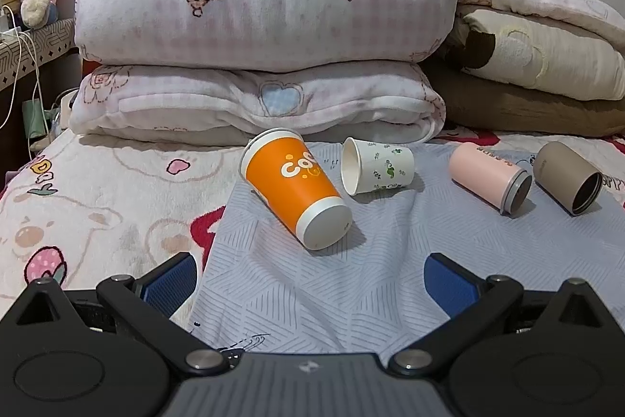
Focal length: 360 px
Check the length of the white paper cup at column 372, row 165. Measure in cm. 9.8 centimeters
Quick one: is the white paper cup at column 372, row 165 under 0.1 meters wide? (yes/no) yes
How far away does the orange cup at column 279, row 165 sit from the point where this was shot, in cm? 37.8 centimeters
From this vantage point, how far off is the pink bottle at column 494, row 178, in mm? 404 millimeters
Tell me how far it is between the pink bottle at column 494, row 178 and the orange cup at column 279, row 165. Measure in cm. 26.6 centimeters
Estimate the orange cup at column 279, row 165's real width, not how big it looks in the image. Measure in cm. 6.8 centimeters
